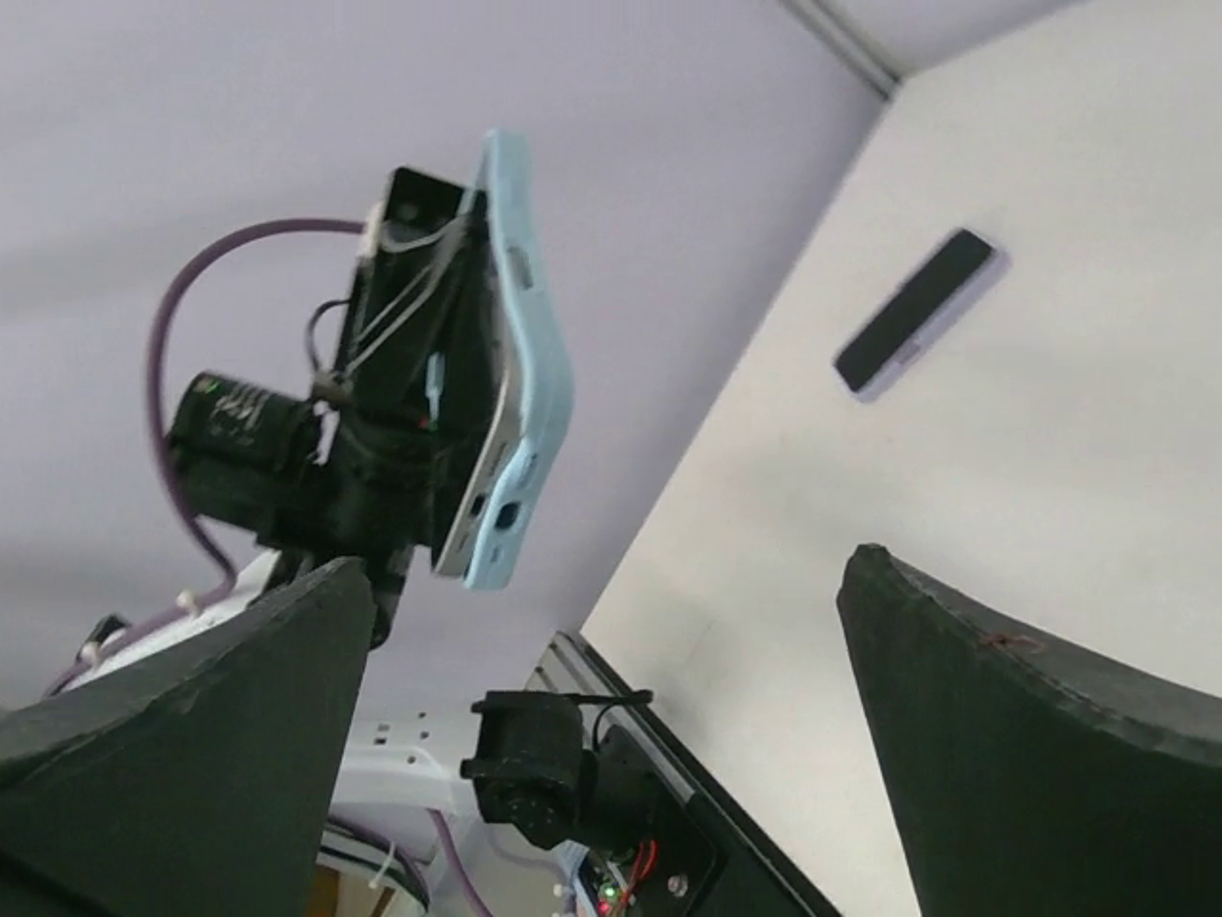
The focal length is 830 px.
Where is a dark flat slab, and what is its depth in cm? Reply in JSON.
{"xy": [917, 312], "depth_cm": 63.0}
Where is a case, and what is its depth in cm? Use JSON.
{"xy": [529, 383], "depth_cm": 18.4}
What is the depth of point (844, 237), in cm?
82.6
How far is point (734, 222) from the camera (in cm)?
88.4
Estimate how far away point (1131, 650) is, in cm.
37.7
